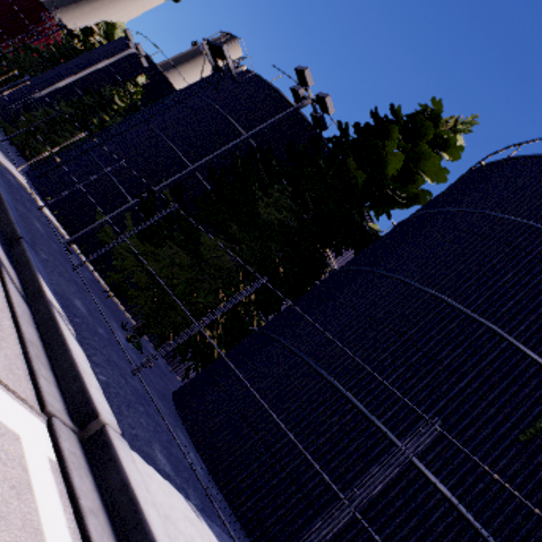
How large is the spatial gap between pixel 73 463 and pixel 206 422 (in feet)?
25.0

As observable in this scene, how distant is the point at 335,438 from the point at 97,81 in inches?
1579

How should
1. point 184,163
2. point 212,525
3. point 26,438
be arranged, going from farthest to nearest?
point 184,163, point 212,525, point 26,438

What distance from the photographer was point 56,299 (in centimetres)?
701

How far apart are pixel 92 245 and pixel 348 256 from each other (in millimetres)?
11890

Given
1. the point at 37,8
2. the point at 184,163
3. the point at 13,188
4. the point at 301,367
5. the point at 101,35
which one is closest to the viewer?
the point at 301,367

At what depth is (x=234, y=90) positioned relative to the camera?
88.7 ft

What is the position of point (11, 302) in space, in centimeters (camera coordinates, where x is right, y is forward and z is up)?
(-273, 603, -35)

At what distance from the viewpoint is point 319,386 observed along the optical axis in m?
10.5

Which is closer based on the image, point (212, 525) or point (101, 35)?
point (212, 525)

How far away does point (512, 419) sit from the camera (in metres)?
8.49

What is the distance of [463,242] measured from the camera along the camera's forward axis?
12158 mm

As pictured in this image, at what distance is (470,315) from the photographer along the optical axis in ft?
33.5

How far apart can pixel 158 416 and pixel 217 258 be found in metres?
9.14

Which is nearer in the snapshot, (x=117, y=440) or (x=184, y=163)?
(x=117, y=440)

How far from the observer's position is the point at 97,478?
4.26 m

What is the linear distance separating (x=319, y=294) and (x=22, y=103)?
2801 cm

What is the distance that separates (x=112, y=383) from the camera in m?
7.96

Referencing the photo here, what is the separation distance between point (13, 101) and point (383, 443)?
4245 centimetres

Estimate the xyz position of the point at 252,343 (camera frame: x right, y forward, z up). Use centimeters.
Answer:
(-40, 1395, -198)

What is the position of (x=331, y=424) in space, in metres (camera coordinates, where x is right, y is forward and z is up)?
(1.22, 9.69, -2.97)

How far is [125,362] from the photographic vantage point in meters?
10.5

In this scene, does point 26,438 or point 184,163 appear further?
point 184,163
